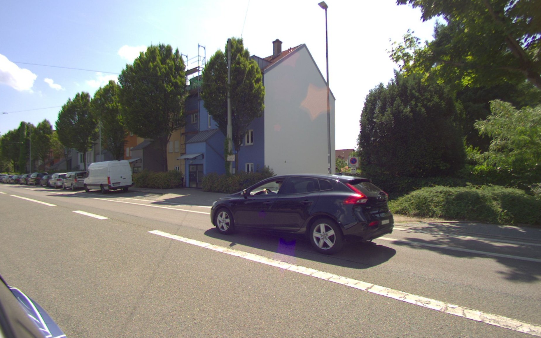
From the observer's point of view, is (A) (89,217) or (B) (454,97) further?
(B) (454,97)

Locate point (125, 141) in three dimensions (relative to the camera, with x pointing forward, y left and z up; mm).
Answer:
(35879, 18036, 3335)

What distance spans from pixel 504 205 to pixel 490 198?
46 cm

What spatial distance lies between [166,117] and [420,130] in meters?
20.3

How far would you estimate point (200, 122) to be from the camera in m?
26.9

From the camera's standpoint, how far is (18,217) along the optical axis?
1000 cm

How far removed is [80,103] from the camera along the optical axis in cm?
4063

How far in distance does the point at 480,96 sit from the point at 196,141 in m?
23.3

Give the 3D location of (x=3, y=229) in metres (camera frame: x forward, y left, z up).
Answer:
(7.70, 7.15, -1.58)

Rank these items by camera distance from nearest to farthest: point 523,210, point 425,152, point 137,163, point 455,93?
point 523,210, point 455,93, point 425,152, point 137,163

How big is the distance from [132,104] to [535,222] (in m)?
26.8

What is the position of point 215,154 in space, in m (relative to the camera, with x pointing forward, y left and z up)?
(24.78, 4.69, 1.18)

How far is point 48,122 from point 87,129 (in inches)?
882

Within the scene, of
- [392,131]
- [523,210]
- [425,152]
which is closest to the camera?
[523,210]

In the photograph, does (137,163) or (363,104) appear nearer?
(363,104)

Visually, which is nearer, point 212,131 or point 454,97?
point 454,97

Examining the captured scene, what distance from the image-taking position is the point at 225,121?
21317 mm

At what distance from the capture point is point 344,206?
4847mm

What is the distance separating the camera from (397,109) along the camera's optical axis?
14077 mm

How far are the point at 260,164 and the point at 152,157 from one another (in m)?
15.1

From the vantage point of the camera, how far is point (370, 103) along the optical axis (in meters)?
15.8

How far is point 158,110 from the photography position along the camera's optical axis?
25.4 meters

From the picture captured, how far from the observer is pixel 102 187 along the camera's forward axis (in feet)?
77.5
